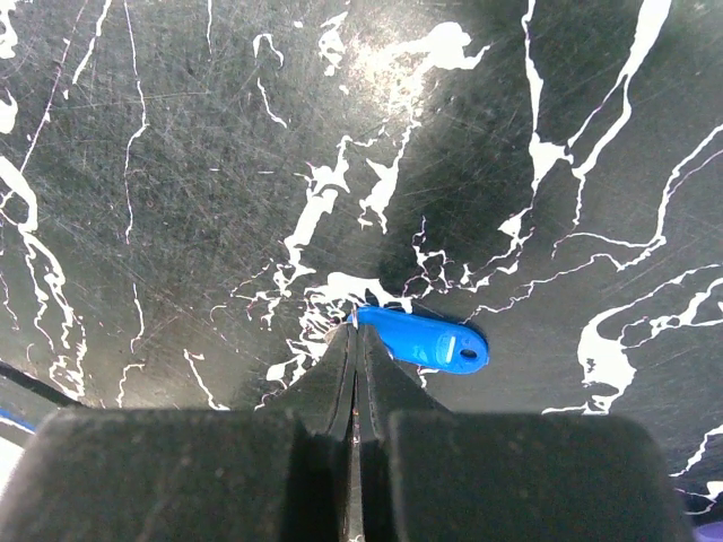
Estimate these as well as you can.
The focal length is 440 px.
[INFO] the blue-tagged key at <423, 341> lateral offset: 21 millimeters to the right
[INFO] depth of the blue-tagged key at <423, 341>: 145 millimeters
